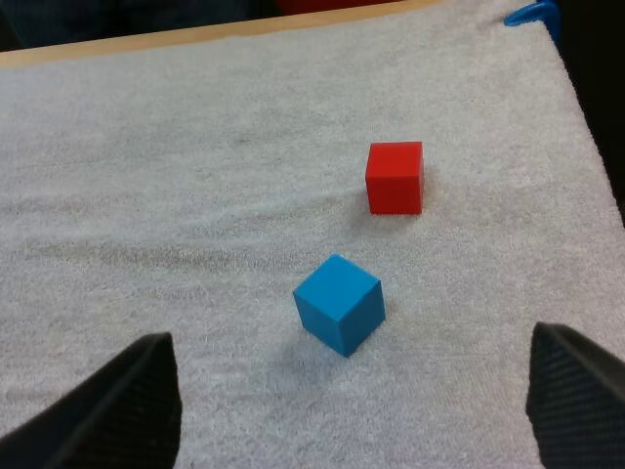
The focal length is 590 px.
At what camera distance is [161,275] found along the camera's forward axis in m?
0.451

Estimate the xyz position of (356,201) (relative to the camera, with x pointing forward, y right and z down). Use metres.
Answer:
(0.472, 0.030, -0.033)

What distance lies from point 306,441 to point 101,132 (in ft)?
1.301

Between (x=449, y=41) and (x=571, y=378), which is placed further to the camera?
(x=449, y=41)

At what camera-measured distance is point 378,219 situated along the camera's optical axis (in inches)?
17.92

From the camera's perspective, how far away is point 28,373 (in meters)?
0.408

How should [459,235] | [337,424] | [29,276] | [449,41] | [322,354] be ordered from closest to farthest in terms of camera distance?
[337,424], [322,354], [459,235], [29,276], [449,41]

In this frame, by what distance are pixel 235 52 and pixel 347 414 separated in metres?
0.455

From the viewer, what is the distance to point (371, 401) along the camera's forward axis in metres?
0.354

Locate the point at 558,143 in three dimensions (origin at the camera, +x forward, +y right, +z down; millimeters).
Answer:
(482, 192, -81)

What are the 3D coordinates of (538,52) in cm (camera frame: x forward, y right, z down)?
(57.3, 20.9, -18.3)

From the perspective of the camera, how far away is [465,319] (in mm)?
383

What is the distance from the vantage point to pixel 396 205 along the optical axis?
45.0 cm

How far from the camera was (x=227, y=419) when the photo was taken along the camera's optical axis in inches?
14.21

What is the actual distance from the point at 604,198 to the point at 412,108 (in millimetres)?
186

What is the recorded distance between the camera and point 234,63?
646 mm

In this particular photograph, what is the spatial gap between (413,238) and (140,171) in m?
0.262

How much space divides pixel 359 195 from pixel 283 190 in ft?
0.214

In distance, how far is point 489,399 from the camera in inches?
13.55

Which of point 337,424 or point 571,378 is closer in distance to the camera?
point 571,378

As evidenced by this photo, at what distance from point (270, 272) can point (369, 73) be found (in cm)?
26.0

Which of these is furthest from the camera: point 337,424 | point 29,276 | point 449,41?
point 449,41

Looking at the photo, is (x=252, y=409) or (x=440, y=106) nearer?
(x=252, y=409)
